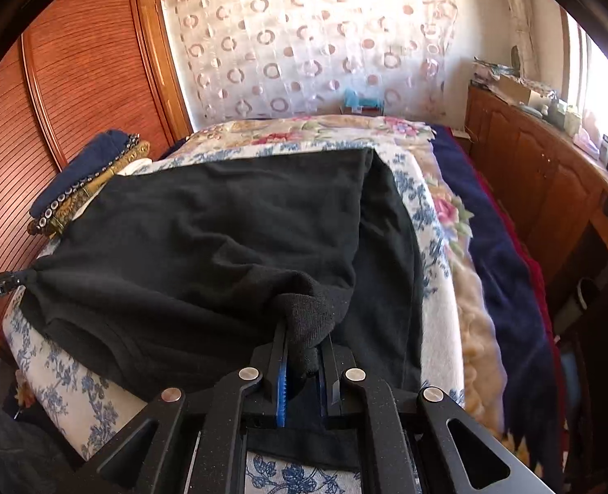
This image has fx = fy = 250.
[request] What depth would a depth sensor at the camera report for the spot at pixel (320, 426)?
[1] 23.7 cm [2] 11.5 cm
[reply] [2]
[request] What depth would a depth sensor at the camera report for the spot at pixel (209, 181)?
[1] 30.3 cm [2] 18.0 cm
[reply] [1]
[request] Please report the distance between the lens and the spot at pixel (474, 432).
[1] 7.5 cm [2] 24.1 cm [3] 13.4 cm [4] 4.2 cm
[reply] [4]
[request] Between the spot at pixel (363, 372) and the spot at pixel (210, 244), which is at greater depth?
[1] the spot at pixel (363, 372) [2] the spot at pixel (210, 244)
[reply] [2]
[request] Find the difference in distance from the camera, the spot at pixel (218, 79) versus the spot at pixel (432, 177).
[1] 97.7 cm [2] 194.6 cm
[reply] [1]
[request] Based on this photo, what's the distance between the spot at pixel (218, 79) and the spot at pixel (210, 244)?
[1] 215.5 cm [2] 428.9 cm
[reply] [1]
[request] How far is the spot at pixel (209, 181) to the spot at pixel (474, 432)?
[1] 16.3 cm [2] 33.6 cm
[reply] [2]
